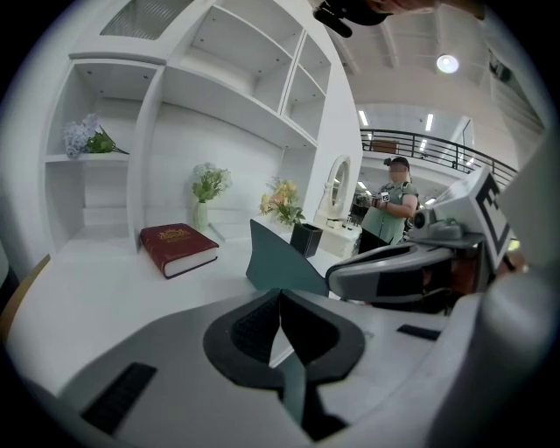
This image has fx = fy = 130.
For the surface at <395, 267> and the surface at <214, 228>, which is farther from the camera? surface at <214, 228>
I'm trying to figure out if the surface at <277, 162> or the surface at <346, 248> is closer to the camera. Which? surface at <277, 162>
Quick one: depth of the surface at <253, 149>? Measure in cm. 65.6
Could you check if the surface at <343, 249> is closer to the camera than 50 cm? nope
